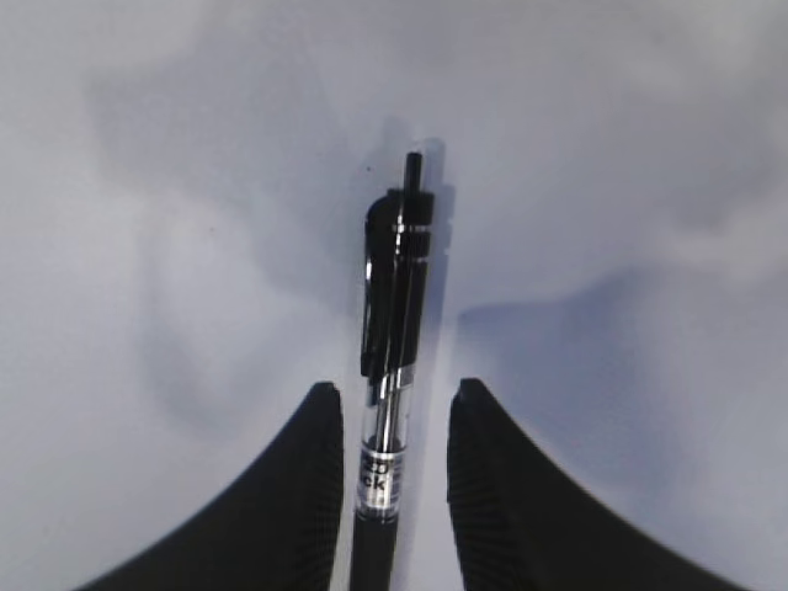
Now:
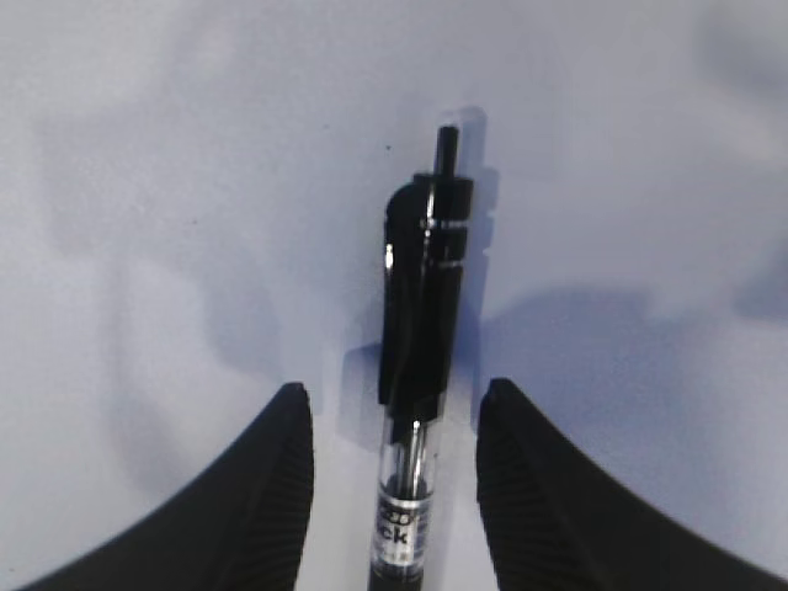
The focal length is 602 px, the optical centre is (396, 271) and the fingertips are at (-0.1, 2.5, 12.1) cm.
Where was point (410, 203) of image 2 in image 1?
[385, 212]
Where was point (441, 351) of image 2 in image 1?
[411, 330]
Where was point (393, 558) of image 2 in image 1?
[373, 502]
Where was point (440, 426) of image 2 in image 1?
[411, 391]
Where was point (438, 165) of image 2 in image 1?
[407, 183]
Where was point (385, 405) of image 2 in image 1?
[367, 376]
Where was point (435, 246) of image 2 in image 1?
[404, 246]
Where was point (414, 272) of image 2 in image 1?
[388, 266]
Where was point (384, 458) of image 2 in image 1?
[366, 419]
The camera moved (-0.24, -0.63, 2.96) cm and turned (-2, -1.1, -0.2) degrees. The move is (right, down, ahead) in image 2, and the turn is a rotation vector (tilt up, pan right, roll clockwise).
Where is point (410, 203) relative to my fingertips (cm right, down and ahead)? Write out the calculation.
Same point in image 1: (385, 212)
Lens distortion: small
With the camera's turn undone = (385, 212) rotated by (2, 1.1, 0.2) degrees = (397, 191)
Disparity in x = 397 - 410 = -13 px
Pixels from centre = 397 - 396 = 1 px
Depth = (focal length * move right - pixels from centre * move ahead) / disparity = (602 * (-0.24) - 1 * 2.96) / (-13) = (-144.48 - 2.96) / (-13) = -147.44 / (-13) = 11.3 cm
Right of the camera = (x - centre x) * depth / focal length = (410 - 396) * 11.3 / 602 = 0.3 cm
Down from the camera = (y - centre y) * depth / focal length = (203 - 271) * 11.3 / 602 = -1.3 cm
Offset = (right, down, depth) - fingertips = (0.3, -1.3, 11.3) - (-0.1, 2.5, 12.1) = (0.4, -3.8, -0.8) cm
Would the fingertips close on that exact spot? no
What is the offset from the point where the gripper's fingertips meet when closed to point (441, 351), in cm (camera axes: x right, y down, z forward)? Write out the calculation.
Same point in image 1: (411, 330)
Lens distortion: small
With the camera's turn undone = (411, 330) rotated by (2, 1.1, 0.2) degrees = (422, 309)
Disparity in y = 309 - 351 = -42 px
Pixels from centre = 309 - 271 = 38 px
Depth = (focal length * move down - pixels from centre * move ahead) / disparity = (602 * (-0.63) - 38 * 2.96) / (-42) = (-379.26 - 112.48) / (-42) = -491.74 / (-42) = 11.7 cm
Right of the camera = (x - centre x) * depth / focal length = (441 - 396) * 11.7 / 602 = 0.9 cm
Down from the camera = (y - centre y) * depth / focal length = (351 - 271) * 11.7 / 602 = 1.6 cm
Offset = (right, down, depth) - fingertips = (0.9, 1.6, 11.7) - (-0.1, 2.5, 12.1) = (1.0, -0.9, -0.4) cm
Would the fingertips close on that exact spot? maybe
